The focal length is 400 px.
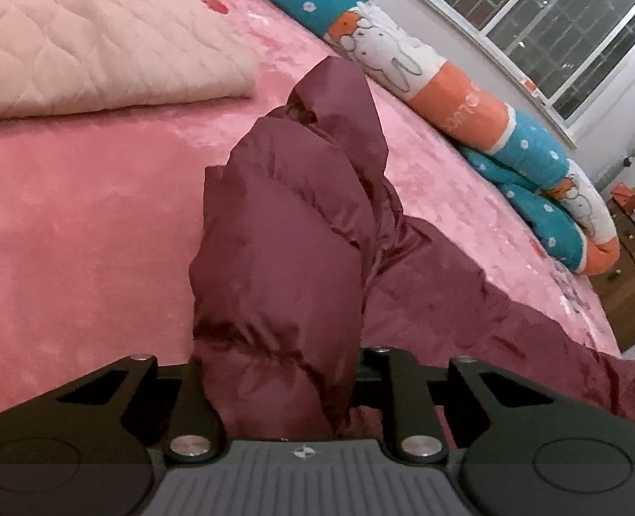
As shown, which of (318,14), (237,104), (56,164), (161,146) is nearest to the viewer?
(56,164)

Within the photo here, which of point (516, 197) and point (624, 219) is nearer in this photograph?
point (516, 197)

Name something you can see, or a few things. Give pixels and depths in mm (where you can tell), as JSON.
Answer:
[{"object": "long orange-and-teal rabbit-print bolster", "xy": [414, 58], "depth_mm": 782}, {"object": "folded pale pink quilted blanket", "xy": [54, 53], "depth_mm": 181}, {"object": "plush pink bedspread", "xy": [38, 229], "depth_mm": 163}, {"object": "barred window", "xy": [558, 0]}]

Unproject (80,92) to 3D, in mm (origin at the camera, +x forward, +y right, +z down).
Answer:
(201, -153, -104)

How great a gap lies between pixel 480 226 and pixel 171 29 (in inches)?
20.40

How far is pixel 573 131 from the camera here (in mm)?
1938

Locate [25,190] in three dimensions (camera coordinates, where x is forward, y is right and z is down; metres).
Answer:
(0.167, -0.159, -0.035)

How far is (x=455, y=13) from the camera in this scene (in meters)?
1.882

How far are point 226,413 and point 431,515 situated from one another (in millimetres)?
44

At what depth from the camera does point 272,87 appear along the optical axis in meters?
0.455

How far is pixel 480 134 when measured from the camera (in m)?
0.815

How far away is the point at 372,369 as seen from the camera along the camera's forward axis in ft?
0.340

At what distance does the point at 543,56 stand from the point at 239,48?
2.349 metres

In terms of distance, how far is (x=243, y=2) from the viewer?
25.09 inches

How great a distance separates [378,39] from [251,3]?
0.291 meters

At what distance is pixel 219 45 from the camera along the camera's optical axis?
344mm

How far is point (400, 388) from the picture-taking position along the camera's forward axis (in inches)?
3.28

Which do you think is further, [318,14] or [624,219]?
[624,219]
